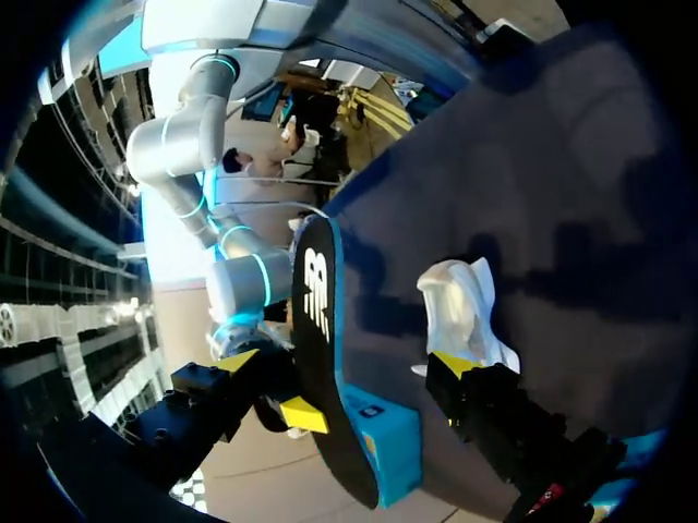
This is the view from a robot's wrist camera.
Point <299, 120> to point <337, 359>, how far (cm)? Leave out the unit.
223.3
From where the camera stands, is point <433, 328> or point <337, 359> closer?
point <337, 359>
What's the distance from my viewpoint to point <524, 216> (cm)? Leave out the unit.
26.0
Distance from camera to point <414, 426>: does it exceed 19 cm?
yep
